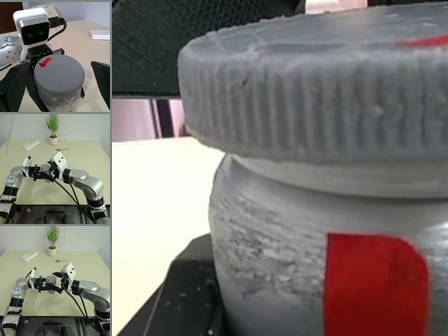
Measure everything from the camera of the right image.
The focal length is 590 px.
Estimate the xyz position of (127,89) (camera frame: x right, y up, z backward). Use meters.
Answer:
(-0.021, 0.011, -0.086)

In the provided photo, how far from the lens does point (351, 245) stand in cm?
5.8

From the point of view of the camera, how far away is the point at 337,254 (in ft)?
0.191

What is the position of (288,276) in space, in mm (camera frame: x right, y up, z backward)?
(1, -11, -61)

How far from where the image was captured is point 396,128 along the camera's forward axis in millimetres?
53

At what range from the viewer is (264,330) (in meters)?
0.065

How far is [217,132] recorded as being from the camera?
0.062 metres

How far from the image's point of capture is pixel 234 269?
67 millimetres

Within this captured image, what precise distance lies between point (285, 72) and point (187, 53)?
0.046ft

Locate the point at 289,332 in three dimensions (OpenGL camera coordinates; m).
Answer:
(0.001, -0.017, -0.063)

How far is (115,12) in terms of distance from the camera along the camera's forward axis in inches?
3.26

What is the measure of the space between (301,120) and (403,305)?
0.066 ft

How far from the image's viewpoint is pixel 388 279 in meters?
0.056

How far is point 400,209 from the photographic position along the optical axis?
5.7cm

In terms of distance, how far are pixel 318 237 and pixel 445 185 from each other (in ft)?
0.045
